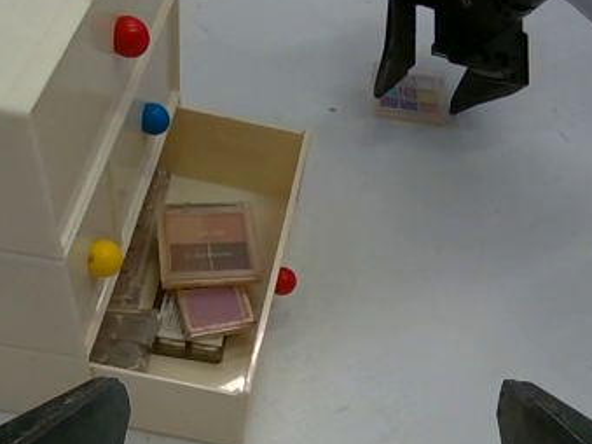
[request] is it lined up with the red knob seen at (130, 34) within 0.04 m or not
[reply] No
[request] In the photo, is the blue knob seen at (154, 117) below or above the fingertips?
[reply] Above
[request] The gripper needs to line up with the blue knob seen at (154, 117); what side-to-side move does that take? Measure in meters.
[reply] Left 0.104 m
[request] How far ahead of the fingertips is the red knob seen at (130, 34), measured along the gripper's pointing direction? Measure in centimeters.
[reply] 22.7 cm
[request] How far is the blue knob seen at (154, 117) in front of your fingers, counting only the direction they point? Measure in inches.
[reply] 10.6 in
